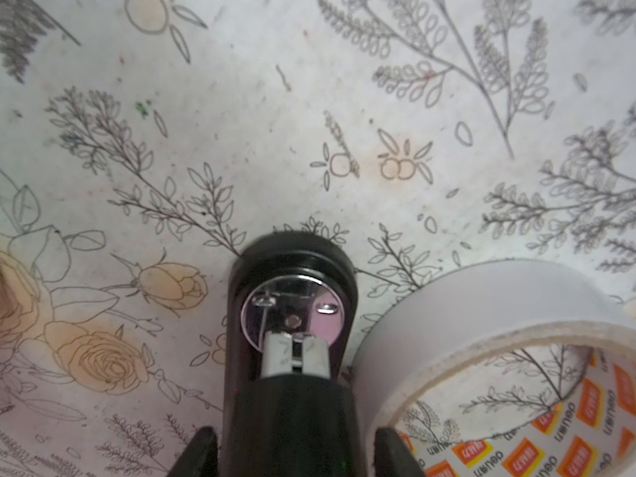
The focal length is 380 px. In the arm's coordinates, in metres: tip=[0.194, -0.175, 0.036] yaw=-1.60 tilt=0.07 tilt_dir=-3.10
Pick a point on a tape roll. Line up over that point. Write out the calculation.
Tape roll: at (518, 437)
Going straight down, the gripper lands at: (295, 343)
Error right in the image ~ 0.087 m
Error up in the image ~ -0.047 m
Image right, in the arm's axes = (cos(yaw), sin(yaw)) = (cos(-1.60), sin(-1.60)) = (-0.029, -1.000)
Image up, in the arm's axes = (-sin(yaw), cos(yaw)) = (1.000, -0.029)
Move = error right * image right + error up * image up = 0.087 * (-0.029, -1.000) + (-0.047) * (1.000, -0.029) = (-0.050, -0.086) m
Goal = tip + move = (0.194, -0.175) + (-0.050, -0.086) = (0.144, -0.261) m
Length of the move = sqrt((-0.050)**2 + (-0.086)**2) = 0.099 m
Lined up before moving (within 0.02 m)? 0.099 >= 0.02, so no
